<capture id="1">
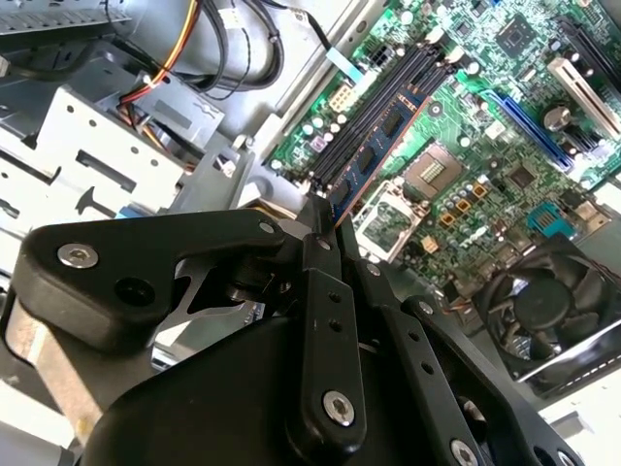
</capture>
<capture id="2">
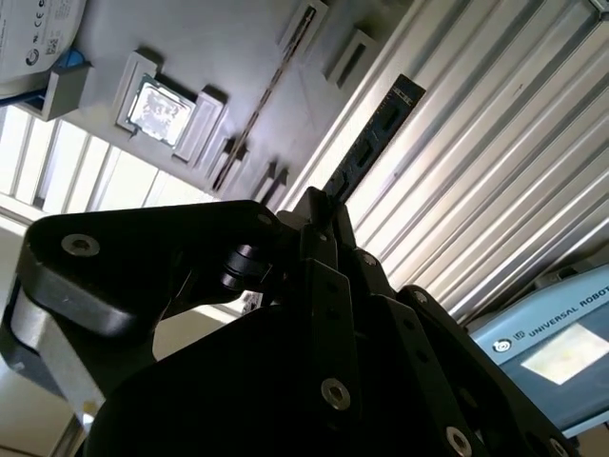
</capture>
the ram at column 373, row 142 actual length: 2 inches
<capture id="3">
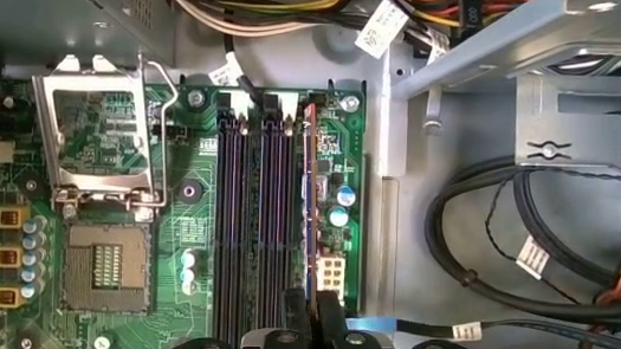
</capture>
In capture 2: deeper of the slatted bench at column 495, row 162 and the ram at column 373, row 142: the slatted bench
